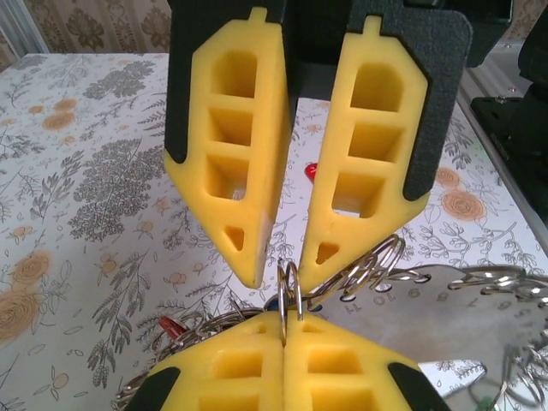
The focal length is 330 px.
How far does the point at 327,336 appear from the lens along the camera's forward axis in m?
0.076

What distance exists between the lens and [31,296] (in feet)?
0.869

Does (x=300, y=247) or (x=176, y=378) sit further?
(x=300, y=247)

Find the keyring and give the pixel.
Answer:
(282, 298)

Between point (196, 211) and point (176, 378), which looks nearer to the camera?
point (176, 378)

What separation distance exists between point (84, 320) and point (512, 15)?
298 millimetres

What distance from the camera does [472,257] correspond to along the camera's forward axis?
280mm

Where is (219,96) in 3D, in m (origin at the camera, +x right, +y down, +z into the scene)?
(-0.013, -0.025, 0.077)

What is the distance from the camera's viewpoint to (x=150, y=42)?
0.622 m

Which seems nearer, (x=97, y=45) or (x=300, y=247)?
(x=300, y=247)

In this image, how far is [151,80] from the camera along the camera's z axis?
512 mm

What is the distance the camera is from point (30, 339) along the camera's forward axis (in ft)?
0.791

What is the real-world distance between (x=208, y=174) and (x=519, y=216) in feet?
1.094

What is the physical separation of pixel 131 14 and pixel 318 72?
2.041 ft

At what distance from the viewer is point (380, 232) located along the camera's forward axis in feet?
0.253

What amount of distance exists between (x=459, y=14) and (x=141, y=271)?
275 millimetres

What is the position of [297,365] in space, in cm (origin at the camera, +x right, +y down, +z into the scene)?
(0.4, 3.1, 6.4)

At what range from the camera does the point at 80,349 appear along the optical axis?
235 millimetres
